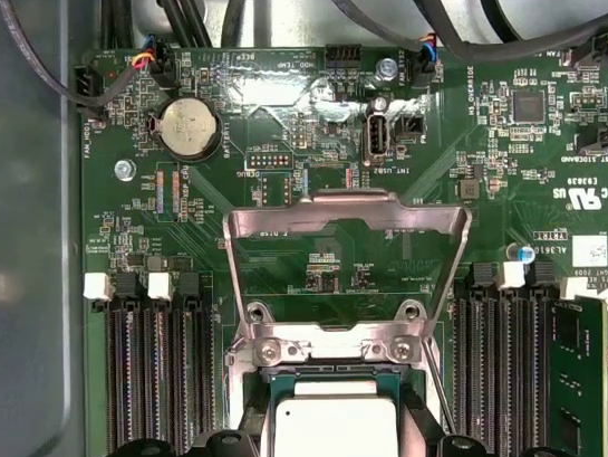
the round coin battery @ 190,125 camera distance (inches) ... 6
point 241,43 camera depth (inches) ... 7
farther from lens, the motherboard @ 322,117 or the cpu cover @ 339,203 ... motherboard
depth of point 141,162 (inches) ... 6
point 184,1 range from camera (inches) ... 7
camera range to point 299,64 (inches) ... 6
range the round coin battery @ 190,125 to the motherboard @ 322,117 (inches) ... 2
